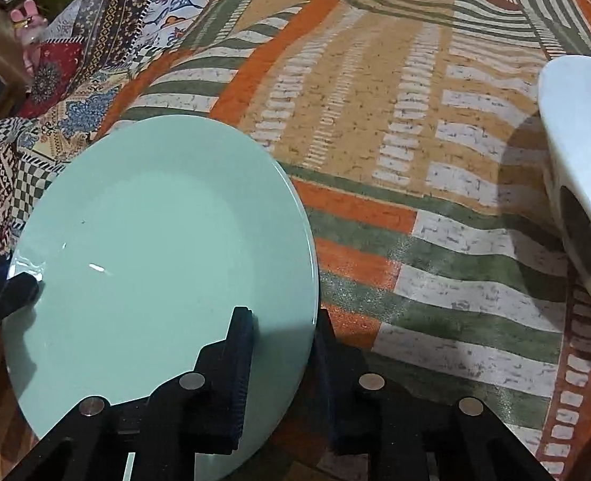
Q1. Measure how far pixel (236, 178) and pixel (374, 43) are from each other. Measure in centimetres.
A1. Straight line: 12.6 centimetres.

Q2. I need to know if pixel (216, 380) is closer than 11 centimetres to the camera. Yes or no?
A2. Yes.

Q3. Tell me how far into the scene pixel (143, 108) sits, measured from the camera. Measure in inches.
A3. Roughly 7.3 inches.

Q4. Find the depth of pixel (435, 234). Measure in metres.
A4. Pixel (435, 234) sits about 0.126 metres away.

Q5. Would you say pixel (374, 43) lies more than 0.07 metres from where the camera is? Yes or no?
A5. Yes.

